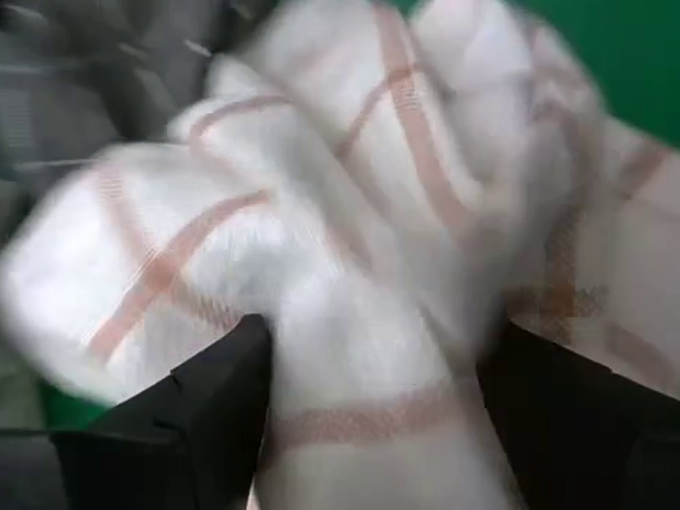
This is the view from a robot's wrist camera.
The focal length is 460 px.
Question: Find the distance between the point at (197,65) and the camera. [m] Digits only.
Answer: 0.177

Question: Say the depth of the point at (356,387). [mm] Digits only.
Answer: 84

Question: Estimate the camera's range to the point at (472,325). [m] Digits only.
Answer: 0.093

